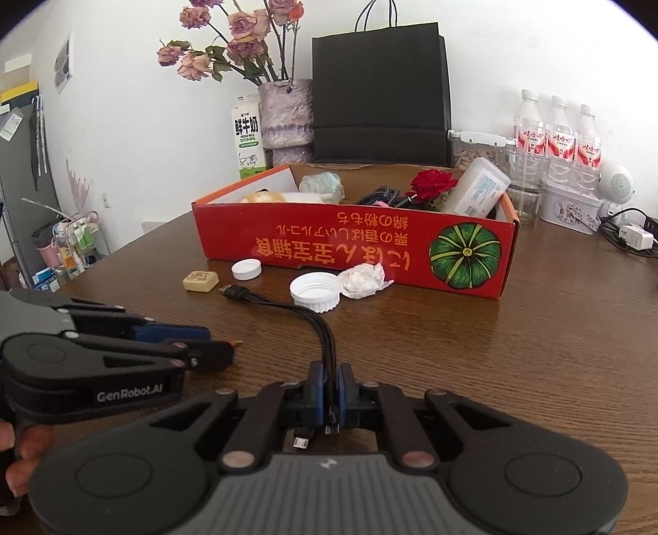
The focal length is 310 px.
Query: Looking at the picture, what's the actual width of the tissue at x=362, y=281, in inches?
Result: I'd estimate 1.1 inches.
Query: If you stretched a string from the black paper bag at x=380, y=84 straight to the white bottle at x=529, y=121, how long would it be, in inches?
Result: I'd say 10.8 inches.
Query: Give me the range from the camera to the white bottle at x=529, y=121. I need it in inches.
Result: Roughly 15.4 inches.
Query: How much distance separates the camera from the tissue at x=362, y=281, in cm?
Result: Depth: 24.7 centimeters.
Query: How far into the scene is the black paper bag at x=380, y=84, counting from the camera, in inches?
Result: The black paper bag at x=380, y=84 sits about 17.1 inches away.
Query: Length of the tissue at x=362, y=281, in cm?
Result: 3.9 centimeters, roughly.
